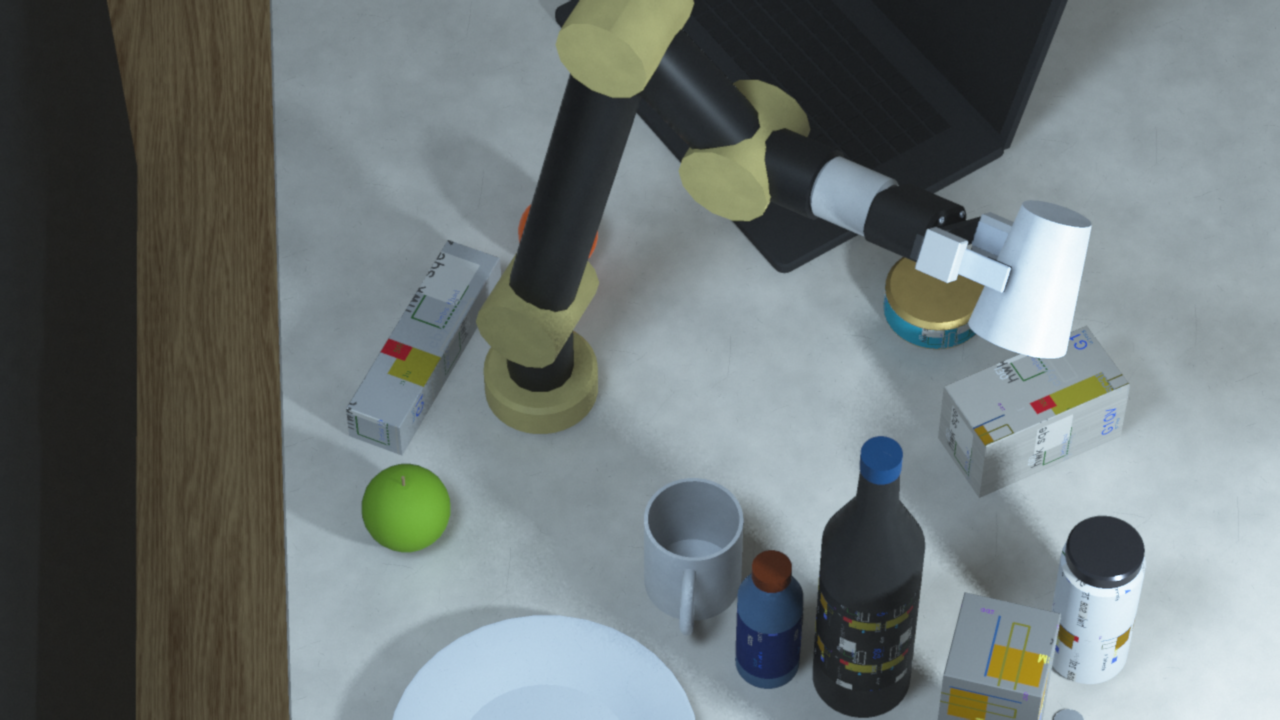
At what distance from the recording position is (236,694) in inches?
144.05

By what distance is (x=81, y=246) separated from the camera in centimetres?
342.9

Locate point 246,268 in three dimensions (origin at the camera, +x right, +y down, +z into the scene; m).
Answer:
(-0.442, -0.103, 3.988)

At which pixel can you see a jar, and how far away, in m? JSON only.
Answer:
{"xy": [1097, 598], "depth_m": 2.632}

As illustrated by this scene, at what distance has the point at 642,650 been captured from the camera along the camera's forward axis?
2.727 metres

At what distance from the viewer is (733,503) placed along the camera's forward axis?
8.980 feet

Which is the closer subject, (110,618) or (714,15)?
(714,15)

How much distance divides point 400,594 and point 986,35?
70.4 cm

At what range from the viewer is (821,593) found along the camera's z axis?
2626 mm

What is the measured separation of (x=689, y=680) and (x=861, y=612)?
0.649 feet

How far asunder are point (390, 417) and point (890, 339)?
42.2 cm

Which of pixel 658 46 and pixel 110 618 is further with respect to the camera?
pixel 110 618

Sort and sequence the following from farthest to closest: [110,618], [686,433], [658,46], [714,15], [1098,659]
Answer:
[110,618], [714,15], [686,433], [1098,659], [658,46]

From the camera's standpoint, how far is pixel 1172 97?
3.087 metres

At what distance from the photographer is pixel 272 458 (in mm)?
3834

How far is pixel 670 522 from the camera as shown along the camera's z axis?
2783 millimetres

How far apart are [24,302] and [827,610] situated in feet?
2.530

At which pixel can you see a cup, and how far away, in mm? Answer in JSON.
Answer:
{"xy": [1036, 282], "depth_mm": 2461}

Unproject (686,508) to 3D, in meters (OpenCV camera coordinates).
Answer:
(0.036, 0.116, 2.775)
